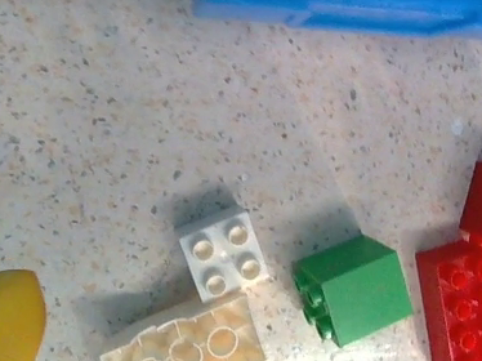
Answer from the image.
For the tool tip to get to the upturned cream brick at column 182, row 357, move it 4 centimetres left, 11 centimetres down and 7 centimetres forward.
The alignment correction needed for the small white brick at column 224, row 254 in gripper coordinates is 2 centimetres left and 8 centimetres down.
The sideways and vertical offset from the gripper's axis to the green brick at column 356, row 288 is 4 centimetres right and 9 centimetres down.
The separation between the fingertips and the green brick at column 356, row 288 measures 14 centimetres.
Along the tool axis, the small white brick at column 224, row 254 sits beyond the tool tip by 10 centimetres.
